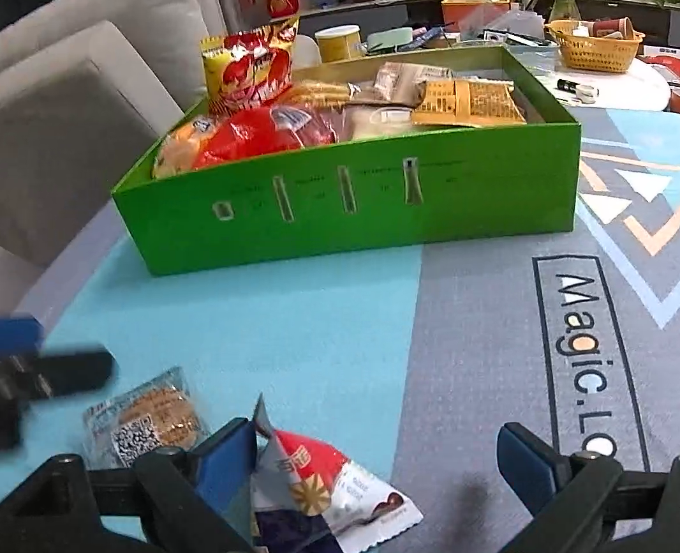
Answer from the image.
What distance is the spot at pixel column 666, row 29 from the camera at? Round it.

around 172 centimeters

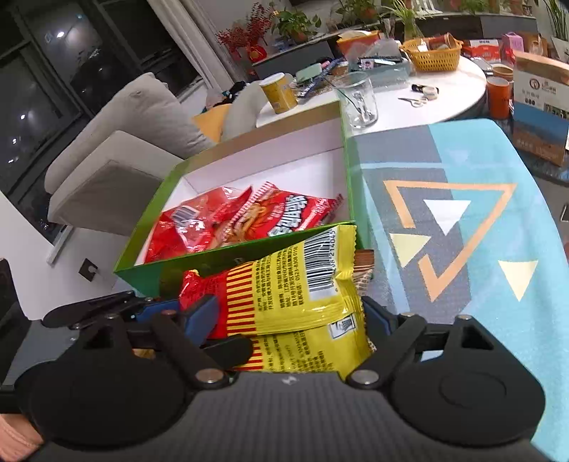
What distance is the spot at pixel column 174, row 333 from the camera at? Round it.

around 8 centimeters

